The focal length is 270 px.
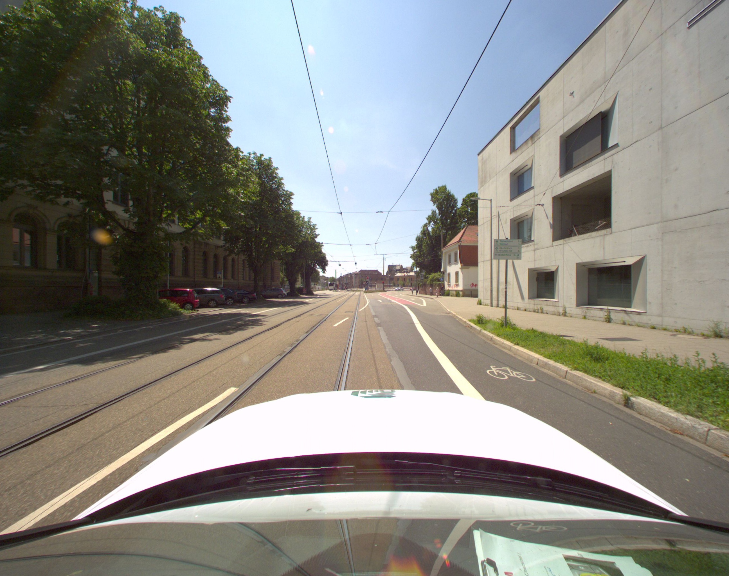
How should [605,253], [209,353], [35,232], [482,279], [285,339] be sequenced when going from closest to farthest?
[209,353]
[285,339]
[605,253]
[35,232]
[482,279]

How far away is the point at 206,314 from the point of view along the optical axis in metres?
15.1

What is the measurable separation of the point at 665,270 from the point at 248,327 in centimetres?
1474

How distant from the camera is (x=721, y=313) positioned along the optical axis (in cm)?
794

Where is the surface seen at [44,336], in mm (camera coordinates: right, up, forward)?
(-10218, -1562, 8580)

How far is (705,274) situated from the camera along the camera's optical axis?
8.30 m

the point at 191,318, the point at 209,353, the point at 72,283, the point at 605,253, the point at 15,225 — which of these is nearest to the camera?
the point at 209,353

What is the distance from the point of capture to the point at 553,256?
15045mm

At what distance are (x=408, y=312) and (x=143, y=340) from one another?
1304 cm

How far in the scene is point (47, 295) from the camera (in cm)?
1545

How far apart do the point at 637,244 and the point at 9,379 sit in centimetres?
1736

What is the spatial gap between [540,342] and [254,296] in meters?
25.5

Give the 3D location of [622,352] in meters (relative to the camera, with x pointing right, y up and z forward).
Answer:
(5.71, -1.47, 6.16)

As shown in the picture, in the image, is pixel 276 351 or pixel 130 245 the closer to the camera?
pixel 276 351

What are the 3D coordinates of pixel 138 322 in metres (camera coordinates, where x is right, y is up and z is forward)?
(-10.32, -1.58, 12.18)

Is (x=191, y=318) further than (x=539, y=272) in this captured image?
No

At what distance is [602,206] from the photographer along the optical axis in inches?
600

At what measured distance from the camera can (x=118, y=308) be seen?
1364 cm

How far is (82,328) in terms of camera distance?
995 centimetres

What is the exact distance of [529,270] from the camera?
17286mm

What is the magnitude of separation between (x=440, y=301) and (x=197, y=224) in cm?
2511

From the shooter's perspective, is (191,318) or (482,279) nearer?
(191,318)

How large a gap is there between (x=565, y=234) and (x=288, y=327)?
15312 millimetres
